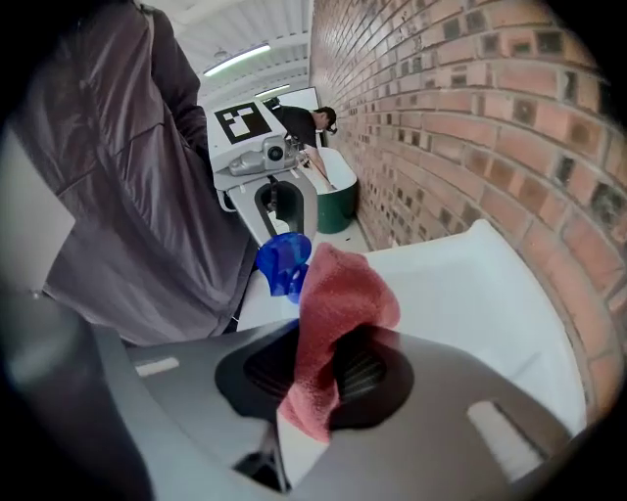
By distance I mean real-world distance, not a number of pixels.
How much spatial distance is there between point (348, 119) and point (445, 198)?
116.8cm

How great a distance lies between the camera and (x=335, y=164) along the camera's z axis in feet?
5.044

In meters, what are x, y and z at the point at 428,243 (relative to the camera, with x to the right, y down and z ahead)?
(0.218, -0.009, 0.246)

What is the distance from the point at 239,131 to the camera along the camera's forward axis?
12.4cm

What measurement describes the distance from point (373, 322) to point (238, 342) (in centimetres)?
7.3

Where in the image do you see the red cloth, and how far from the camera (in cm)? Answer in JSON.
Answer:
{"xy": [345, 293], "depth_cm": 8.0}

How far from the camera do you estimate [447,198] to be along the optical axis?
321mm

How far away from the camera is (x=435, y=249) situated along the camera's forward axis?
0.239 m

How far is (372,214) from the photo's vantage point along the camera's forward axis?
105.8 cm

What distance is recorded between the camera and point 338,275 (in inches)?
3.46

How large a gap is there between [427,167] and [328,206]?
0.906 m

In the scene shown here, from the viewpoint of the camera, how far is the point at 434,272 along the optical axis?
0.726ft

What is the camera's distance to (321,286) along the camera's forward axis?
0.086 meters

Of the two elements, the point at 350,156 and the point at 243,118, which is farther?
the point at 350,156

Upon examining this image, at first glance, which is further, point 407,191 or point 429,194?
point 407,191

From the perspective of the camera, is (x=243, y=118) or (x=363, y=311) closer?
(x=363, y=311)

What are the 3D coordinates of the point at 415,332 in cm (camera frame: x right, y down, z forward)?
(14.7, 12.5, 17.6)

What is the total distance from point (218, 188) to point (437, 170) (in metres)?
0.520
